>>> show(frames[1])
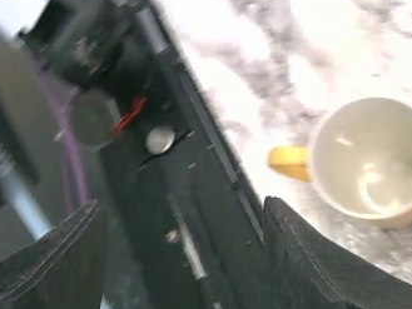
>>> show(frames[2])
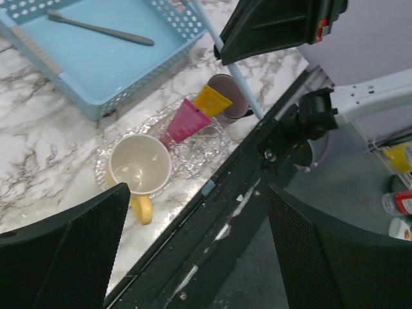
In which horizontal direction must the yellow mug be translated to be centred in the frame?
right

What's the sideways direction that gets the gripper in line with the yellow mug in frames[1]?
right

